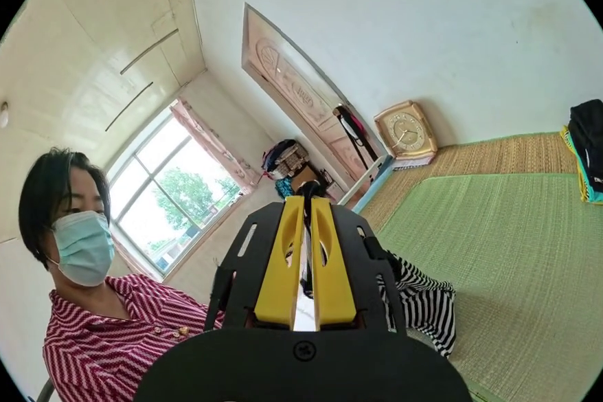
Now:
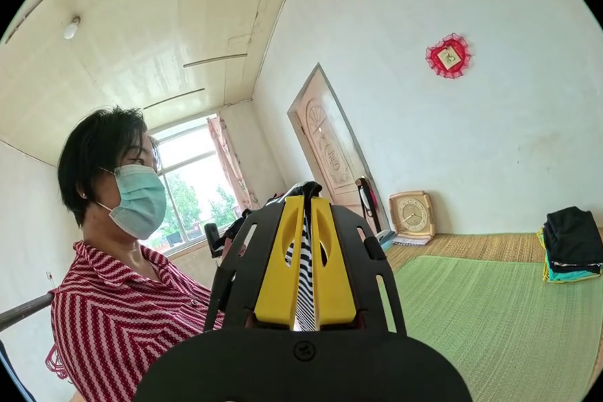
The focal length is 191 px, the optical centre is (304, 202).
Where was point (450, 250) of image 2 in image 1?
[460, 165]
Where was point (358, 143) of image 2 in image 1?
[321, 69]
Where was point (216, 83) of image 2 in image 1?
[161, 71]
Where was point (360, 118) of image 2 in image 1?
[312, 41]
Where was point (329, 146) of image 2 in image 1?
[295, 84]
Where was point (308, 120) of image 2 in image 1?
[264, 65]
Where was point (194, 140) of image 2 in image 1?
[169, 132]
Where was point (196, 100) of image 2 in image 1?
[152, 96]
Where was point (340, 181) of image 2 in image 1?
[320, 116]
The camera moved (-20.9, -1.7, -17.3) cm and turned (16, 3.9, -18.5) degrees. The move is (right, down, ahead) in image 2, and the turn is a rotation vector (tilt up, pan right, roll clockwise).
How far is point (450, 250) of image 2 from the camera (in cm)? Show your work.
Match in image 1: (460, 165)
Lens distortion: too large to triangulate
Depth by eye ≈ 100.2 cm
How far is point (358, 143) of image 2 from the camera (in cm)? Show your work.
Match in image 1: (321, 69)
Lens distortion: too large to triangulate
Depth by eye ≈ 169.4 cm
